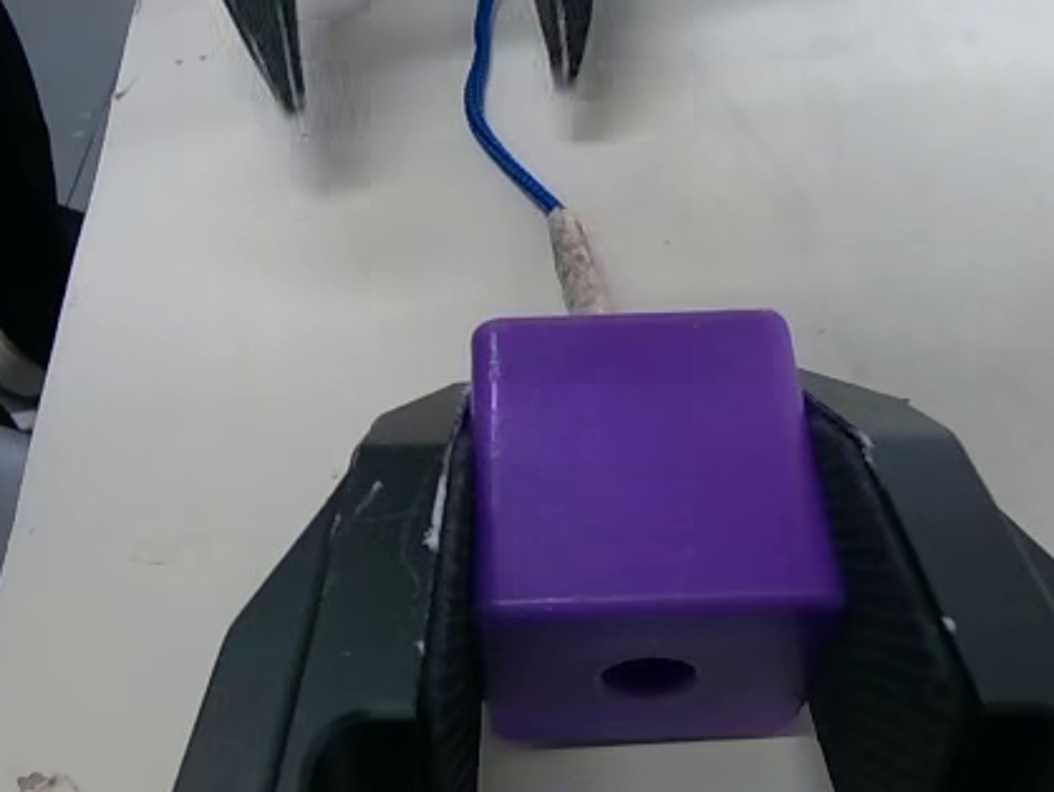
From end to end, how long is the purple block? Round it. 4 cm.
Can I get the width of the purple block? Round it. 3 cm.
So how far away from us is the purple block in this picture? Round it. 8 cm.
